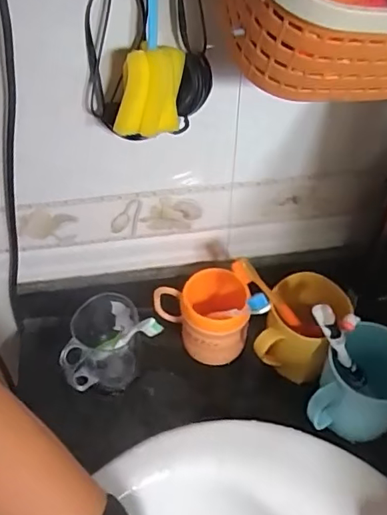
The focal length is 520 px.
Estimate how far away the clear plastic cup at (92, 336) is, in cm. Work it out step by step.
Opposite edges: (108, 292), (108, 391)
Actual span ≈ 11.0 cm
Span in pixels = 391 − 292 = 99 px
Depth = focal length × actual span / span in pixels = 520 × 11.0 / 99 = 57.8 cm
